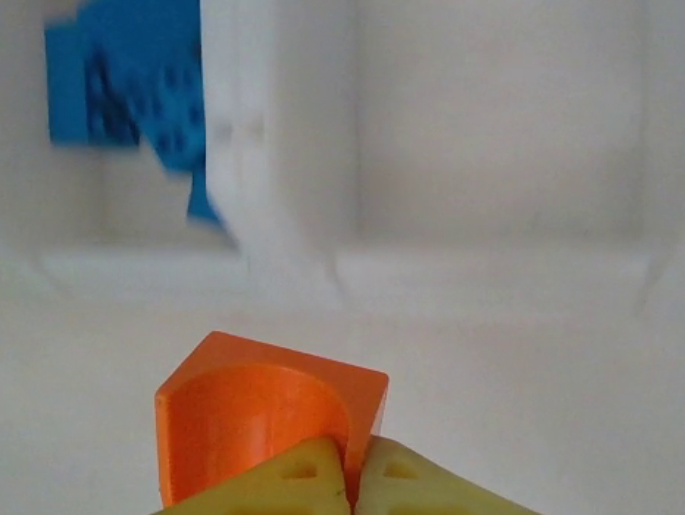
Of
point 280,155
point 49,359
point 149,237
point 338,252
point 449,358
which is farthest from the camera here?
point 49,359

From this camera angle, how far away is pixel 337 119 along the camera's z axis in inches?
7.75

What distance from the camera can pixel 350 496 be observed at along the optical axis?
0.07 m

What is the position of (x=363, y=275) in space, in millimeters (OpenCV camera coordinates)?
(7, 6, 181)

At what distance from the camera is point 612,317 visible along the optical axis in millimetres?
169

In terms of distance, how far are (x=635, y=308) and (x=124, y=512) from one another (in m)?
0.24

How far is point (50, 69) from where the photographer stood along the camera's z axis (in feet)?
0.74

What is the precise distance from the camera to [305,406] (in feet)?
0.32

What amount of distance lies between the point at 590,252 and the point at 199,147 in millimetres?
130

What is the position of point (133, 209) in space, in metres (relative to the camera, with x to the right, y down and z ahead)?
(-0.093, -0.021, 0.256)

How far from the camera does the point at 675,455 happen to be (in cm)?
19.4

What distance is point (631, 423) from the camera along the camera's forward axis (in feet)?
0.65

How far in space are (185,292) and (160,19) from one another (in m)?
0.10

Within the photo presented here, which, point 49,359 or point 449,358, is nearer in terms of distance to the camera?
point 449,358

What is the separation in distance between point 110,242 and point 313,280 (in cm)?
12.2

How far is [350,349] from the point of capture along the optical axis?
231 millimetres

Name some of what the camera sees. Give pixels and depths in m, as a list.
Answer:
- three-compartment tray [272, 102]: 0.151 m

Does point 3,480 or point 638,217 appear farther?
point 3,480
